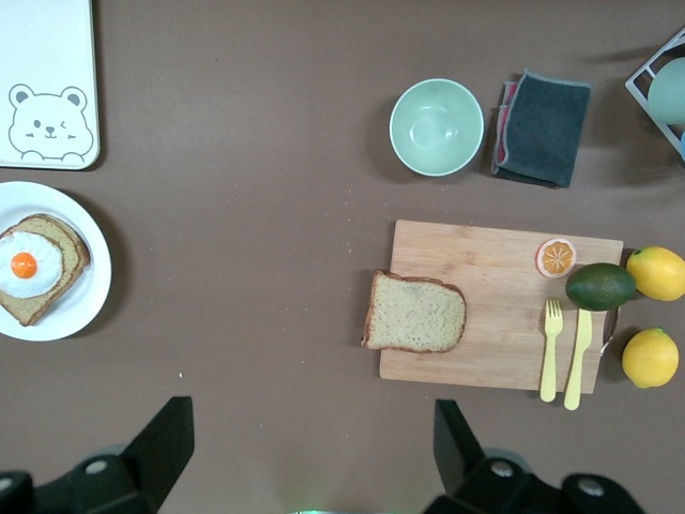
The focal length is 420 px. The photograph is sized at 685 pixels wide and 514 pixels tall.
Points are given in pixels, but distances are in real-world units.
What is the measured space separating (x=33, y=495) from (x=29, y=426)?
0.718 m

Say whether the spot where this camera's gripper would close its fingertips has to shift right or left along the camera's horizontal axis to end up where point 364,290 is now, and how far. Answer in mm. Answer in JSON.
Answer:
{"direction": "right", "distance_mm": 39}

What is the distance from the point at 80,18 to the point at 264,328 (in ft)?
1.595

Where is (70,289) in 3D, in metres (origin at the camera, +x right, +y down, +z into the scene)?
(-0.400, 0.045, 0.596)

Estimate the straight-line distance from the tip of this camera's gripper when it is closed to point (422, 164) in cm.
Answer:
45.2

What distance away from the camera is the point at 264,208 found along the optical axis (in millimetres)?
594

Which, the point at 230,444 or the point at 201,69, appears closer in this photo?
the point at 201,69

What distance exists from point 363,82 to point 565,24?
0.931 feet

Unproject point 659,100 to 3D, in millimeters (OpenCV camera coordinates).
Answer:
(397, -200, 518)

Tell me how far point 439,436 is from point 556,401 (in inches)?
24.03

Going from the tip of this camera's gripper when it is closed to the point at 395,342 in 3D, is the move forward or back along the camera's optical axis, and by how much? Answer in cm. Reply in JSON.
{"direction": "forward", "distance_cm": 43.0}

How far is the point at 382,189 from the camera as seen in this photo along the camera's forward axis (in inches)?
23.26

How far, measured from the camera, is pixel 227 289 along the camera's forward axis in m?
0.613

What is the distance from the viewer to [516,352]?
24.30 inches

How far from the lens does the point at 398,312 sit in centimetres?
58.7

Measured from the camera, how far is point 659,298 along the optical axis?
572 millimetres

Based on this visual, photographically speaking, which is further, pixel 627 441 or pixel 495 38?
pixel 627 441

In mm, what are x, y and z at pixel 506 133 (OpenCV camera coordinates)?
(216, -168, 551)

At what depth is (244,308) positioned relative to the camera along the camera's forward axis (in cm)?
61.9

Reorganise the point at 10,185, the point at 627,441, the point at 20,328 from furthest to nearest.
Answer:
the point at 627,441 > the point at 20,328 > the point at 10,185

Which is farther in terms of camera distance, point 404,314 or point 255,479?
point 255,479

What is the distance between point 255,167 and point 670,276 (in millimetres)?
586

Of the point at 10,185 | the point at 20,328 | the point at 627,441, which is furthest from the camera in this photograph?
the point at 627,441

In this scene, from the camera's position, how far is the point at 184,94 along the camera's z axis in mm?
567

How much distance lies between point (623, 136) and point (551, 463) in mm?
513

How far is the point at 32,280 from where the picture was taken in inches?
22.33

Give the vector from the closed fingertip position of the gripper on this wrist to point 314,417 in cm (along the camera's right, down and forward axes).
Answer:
(-3.8, 18.8, 48.4)
